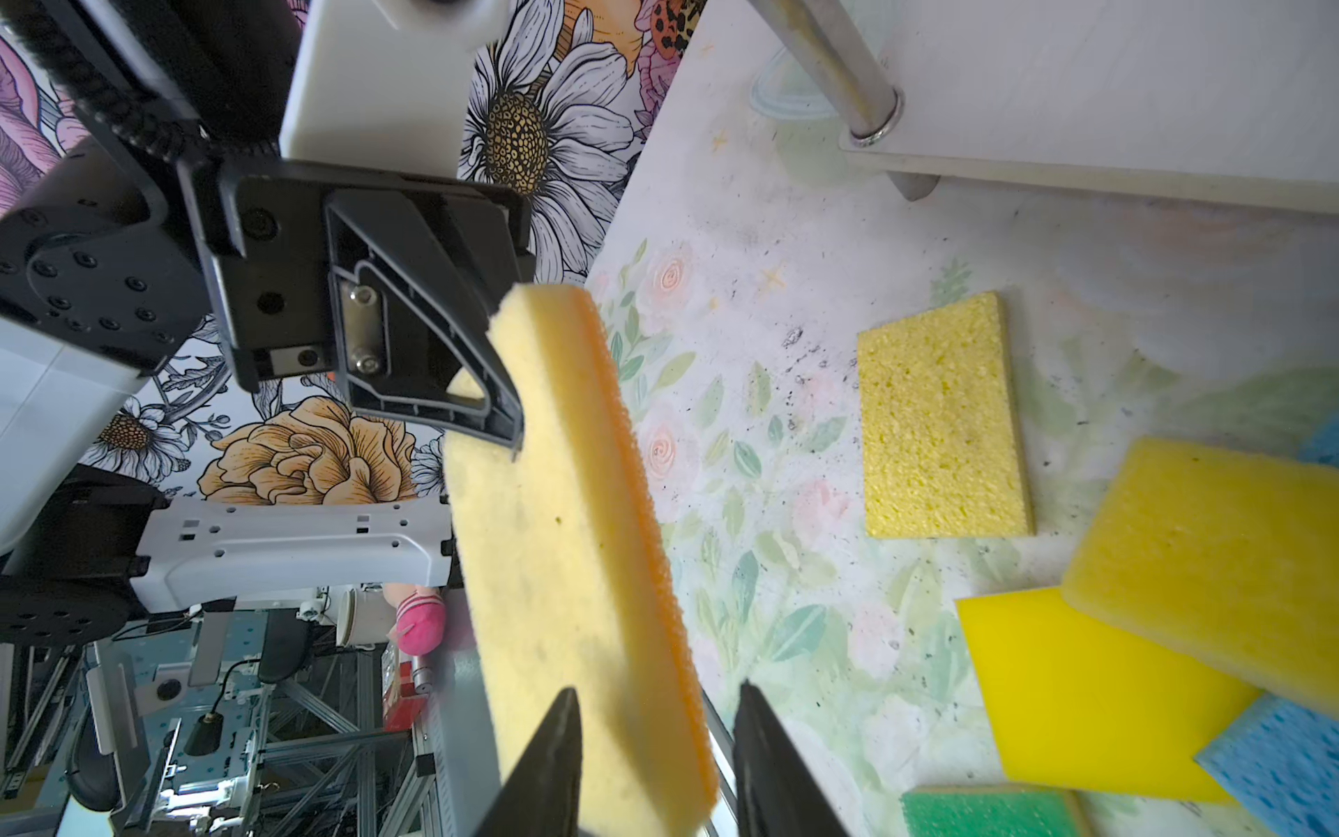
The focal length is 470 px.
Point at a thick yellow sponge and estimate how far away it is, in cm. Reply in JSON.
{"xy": [946, 486], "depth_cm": 24.7}
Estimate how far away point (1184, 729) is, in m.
0.164
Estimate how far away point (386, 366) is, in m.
0.143
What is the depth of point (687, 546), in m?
0.400
